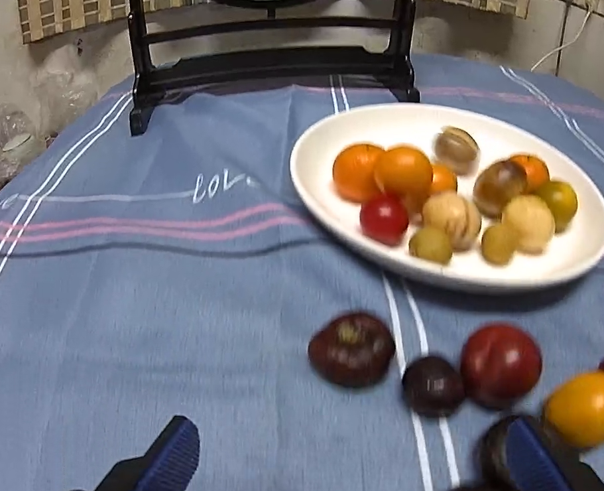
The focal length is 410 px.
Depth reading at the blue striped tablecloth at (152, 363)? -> 20.3 cm.
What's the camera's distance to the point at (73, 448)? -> 16.3 cm.
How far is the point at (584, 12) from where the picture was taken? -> 91.4 cm.
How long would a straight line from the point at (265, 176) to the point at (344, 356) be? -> 19.3 cm.
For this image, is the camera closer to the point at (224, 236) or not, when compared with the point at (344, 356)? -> Nope.
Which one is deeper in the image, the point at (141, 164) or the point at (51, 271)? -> The point at (141, 164).
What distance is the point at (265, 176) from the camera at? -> 33.7 cm.
